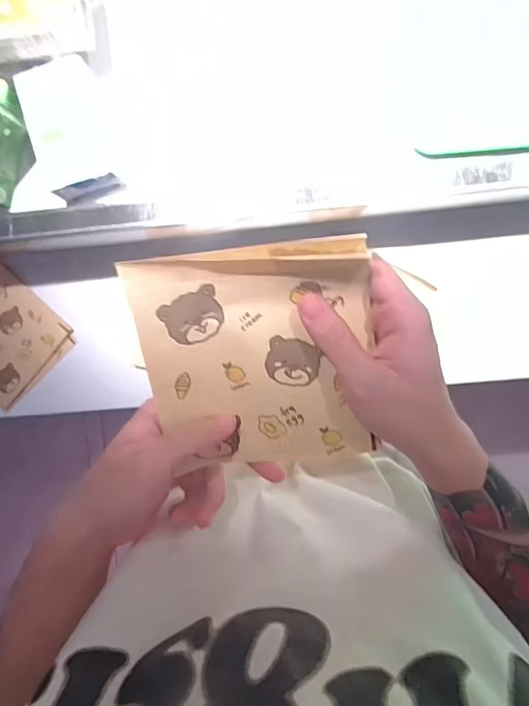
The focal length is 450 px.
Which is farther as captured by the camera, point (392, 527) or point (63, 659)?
point (392, 527)

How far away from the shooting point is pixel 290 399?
0.283 metres

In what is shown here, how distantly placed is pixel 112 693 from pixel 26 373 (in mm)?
469

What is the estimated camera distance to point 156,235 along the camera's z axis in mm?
567

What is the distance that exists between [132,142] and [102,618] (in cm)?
44.9

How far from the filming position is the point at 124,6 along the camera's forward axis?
0.433 metres

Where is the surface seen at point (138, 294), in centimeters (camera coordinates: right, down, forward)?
(-7.3, -3.4, 26.2)

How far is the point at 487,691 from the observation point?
0.578ft

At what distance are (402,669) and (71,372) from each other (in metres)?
0.525

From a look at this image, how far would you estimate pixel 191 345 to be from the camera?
10.95 inches

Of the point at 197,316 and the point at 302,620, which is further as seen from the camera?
the point at 197,316

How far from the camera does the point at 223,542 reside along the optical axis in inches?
11.51

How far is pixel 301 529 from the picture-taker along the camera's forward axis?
0.299 meters

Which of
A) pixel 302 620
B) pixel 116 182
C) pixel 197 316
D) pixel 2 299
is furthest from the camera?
pixel 2 299

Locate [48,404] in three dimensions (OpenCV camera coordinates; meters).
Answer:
(-0.291, 0.069, 0.609)

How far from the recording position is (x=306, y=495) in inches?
12.55

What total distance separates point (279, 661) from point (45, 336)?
0.505 m

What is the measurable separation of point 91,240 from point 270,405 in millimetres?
385

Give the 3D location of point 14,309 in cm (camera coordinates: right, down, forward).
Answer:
(-32.4, -5.6, 58.7)

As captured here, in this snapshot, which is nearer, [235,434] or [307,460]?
[235,434]

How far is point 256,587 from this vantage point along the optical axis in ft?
0.835

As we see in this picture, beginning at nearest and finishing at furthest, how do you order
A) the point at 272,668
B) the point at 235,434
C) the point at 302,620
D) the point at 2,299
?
1. the point at 272,668
2. the point at 302,620
3. the point at 235,434
4. the point at 2,299

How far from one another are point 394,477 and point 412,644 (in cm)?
14.2
